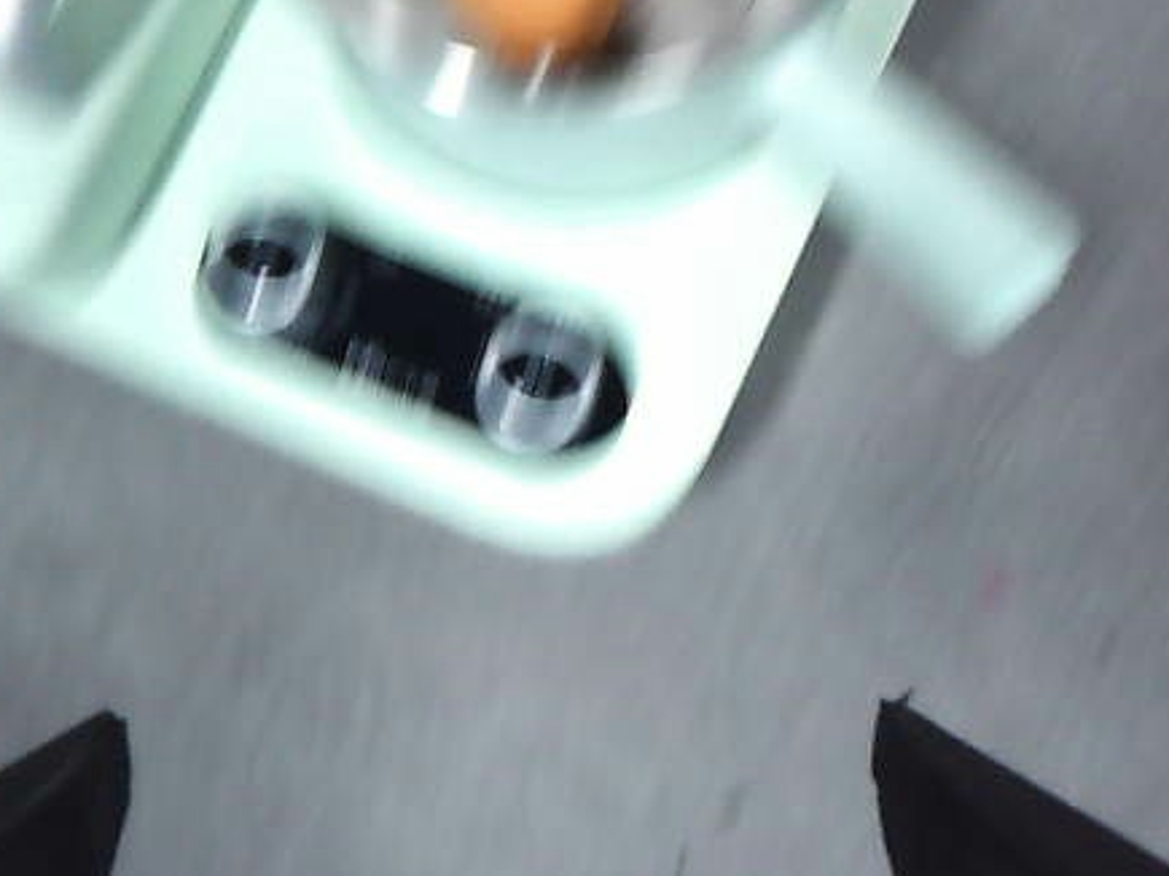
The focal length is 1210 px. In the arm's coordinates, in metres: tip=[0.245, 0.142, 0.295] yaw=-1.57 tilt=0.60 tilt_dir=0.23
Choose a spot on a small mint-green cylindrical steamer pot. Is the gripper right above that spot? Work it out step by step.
Small mint-green cylindrical steamer pot: pixel (721, 60)
Spot straight below the gripper: (624, 731)
Gap right in the picture ≈ 0.029 m
Gap up in the picture ≈ 0.147 m
Picture right, in the arm's axes = (cos(yaw), sin(yaw)) = (cos(-1.57), sin(-1.57)) = (0.001, -1.000)
Picture up, in the arm's axes = (-sin(yaw), cos(yaw)) = (1.000, 0.001)
Move = gap right × picture right + gap up × picture up = 0.029 × (0.001, -1.000) + 0.147 × (1.000, 0.001) = (0.147, -0.029) m
New position = tip + move = (0.245, 0.142) + (0.147, -0.029) = (0.392, 0.113) m
Distance to move = √(0.147² + (-0.029)²) = 0.150 m
Lined up (within 0.02 m)? 0.150 ≥ 0.02, so no
